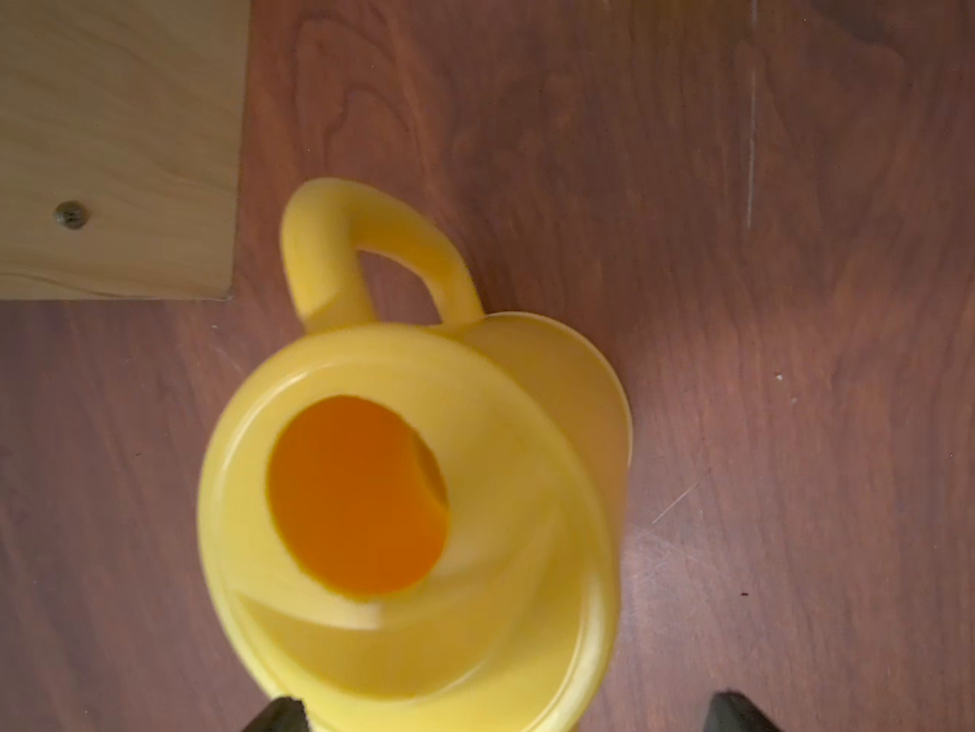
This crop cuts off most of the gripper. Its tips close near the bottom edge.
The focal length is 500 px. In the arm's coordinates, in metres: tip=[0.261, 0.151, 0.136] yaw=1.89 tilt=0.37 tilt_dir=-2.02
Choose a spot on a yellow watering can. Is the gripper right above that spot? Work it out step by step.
Yellow watering can: pixel (428, 673)
Spot straight below the gripper: (528, 688)
Error right in the image: about -0.022 m
Error up in the image: about 0.001 m
Image right, in the arm's axes = (cos(yaw), sin(yaw)) = (cos(1.89), sin(1.89)) = (-0.314, 0.949)
Image up, in the arm's axes = (-sin(yaw), cos(yaw)) = (-0.949, -0.314)
Move = error right * image right + error up * image up = -0.022 * (-0.314, 0.949) + 0.001 * (-0.949, -0.314) = (0.006, -0.021) m
Target = tip + move = (0.261, 0.151) + (0.006, -0.021) = (0.267, 0.130) m
Length of the move = sqrt(0.006^2 + (-0.021)^2) = 0.022 m
Lined up (within 0.02 m)? 0.022 >= 0.02, so no
